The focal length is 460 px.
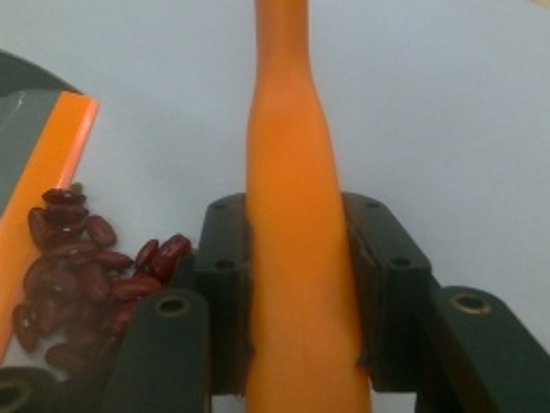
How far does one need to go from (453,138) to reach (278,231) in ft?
0.51

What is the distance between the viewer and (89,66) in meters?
0.23

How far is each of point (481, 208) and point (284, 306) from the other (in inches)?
5.54

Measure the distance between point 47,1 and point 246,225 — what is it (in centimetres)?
23.6

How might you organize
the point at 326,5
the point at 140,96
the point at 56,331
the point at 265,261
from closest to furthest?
1. the point at 265,261
2. the point at 56,331
3. the point at 140,96
4. the point at 326,5

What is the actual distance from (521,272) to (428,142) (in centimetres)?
7.0

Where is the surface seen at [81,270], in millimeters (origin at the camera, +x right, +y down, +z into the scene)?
(-68, 22, 158)

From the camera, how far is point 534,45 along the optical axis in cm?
27.2

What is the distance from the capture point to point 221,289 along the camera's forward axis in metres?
0.08

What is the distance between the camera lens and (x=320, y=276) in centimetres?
8.9

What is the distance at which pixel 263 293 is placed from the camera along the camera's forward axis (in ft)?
0.29

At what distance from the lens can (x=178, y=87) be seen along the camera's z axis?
0.22 metres

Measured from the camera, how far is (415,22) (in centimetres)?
27.6

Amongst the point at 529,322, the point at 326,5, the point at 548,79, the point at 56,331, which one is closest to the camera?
the point at 56,331

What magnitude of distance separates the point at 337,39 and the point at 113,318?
192mm

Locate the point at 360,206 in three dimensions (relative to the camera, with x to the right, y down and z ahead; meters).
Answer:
(0.019, 0.000, 0.107)

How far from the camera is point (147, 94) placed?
0.22 metres

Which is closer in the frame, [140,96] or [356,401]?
[356,401]

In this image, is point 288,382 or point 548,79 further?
point 548,79

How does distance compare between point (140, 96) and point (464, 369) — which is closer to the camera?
point (464, 369)

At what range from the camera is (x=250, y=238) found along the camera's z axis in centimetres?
9.4

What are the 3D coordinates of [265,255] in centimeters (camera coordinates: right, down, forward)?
(-0.2, 1.0, 9.3)

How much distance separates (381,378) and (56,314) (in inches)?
4.50
